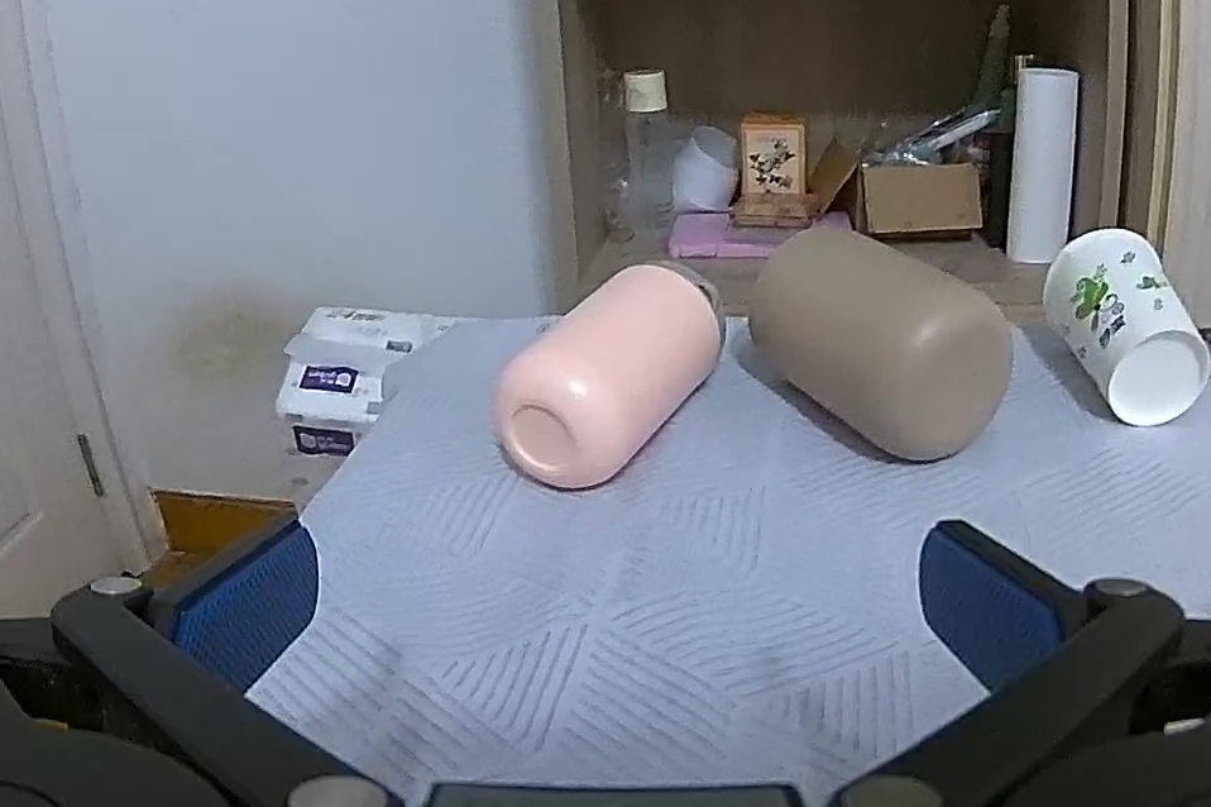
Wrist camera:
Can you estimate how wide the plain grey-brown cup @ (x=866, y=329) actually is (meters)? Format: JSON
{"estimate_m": 0.073}

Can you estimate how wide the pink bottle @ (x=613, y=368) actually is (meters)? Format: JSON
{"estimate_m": 0.059}

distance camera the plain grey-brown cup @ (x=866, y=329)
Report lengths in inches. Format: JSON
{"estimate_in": 14.4}

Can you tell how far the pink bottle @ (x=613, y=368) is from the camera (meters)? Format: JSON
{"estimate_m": 0.368}

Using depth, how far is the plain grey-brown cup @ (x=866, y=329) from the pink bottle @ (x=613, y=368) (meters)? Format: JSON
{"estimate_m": 0.101}

